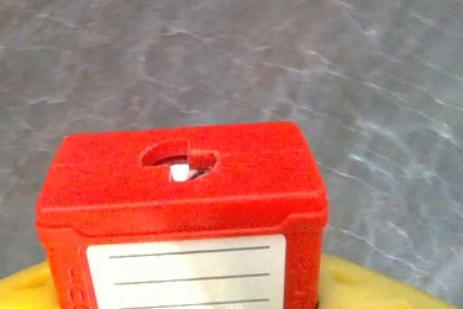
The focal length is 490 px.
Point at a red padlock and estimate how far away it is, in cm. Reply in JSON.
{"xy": [180, 234], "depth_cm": 6.4}
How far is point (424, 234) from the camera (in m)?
0.17
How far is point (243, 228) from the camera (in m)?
0.06
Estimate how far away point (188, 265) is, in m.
0.07
